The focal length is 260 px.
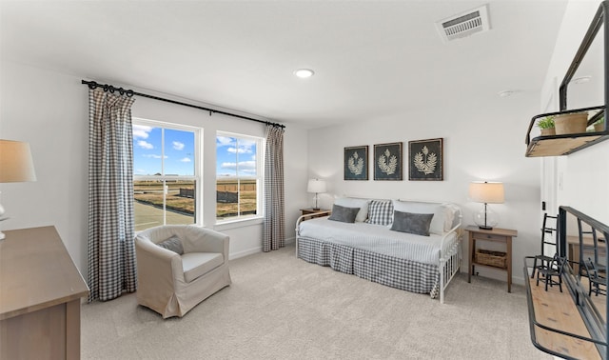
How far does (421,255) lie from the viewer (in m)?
2.99

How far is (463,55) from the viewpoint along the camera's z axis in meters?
2.26

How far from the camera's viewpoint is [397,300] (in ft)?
9.39

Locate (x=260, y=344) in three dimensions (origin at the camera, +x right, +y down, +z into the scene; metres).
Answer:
(-0.36, 1.32, 2.10)

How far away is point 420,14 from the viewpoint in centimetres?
169

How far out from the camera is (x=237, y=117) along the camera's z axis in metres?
4.24

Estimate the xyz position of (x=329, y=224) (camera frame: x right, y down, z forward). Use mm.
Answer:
(395, 693, 4086)

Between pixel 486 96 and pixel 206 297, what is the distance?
13.8ft

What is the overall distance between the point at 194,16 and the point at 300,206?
411 cm

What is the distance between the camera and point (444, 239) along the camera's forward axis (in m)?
2.94

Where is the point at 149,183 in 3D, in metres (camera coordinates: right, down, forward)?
(-2.02, 0.04, 3.41)

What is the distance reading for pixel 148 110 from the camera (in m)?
3.26

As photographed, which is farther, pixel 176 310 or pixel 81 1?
pixel 176 310

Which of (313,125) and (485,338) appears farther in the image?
(313,125)

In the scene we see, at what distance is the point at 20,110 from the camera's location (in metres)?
2.46

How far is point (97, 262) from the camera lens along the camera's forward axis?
9.14 feet

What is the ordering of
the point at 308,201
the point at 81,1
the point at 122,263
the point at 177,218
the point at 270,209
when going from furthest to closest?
the point at 308,201, the point at 270,209, the point at 177,218, the point at 122,263, the point at 81,1

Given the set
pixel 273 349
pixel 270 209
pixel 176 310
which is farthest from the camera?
pixel 270 209

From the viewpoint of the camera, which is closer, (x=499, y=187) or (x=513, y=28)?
(x=513, y=28)

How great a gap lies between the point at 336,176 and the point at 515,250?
9.60ft

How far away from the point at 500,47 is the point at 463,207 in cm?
227

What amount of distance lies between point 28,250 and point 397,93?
364 centimetres

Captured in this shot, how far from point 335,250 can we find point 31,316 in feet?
10.5
